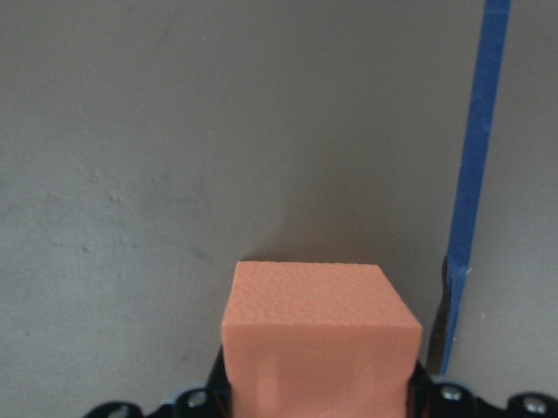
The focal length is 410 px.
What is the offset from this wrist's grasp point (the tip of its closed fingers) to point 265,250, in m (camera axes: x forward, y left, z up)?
(0.009, 0.018, 0.041)

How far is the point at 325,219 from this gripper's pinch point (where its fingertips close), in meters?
0.055

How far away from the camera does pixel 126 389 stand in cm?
18.3

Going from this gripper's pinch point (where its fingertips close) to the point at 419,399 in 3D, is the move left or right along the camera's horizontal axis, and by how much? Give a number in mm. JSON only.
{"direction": "right", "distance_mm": 25}

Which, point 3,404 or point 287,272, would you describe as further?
point 3,404

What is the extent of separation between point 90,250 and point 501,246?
0.173 m

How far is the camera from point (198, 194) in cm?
16.6

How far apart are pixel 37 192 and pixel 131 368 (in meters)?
0.086

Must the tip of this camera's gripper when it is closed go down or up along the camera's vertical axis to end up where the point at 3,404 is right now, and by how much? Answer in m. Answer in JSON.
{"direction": "down", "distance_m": 0.031}

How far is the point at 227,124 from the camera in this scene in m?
0.160

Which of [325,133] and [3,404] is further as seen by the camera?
[3,404]

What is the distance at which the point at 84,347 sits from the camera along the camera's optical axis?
17.9 centimetres

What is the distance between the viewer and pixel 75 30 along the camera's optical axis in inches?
6.06

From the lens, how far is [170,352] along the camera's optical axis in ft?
0.587

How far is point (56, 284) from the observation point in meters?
0.173

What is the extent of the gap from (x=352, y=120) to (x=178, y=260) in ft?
0.302

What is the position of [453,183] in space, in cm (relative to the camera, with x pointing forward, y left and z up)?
(16.4, -7.0, 1.1)

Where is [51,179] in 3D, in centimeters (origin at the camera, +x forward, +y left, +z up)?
(16.5, 9.4, 1.3)

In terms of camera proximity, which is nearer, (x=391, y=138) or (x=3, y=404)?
(x=391, y=138)

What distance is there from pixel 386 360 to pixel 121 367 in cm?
12.4

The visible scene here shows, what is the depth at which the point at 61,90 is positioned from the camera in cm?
15.8

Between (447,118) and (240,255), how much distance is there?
10.0 cm

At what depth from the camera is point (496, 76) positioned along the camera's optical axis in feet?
0.512

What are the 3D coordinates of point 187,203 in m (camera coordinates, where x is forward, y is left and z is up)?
(0.166, 0.038, 0.003)

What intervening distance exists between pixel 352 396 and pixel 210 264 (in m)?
0.081
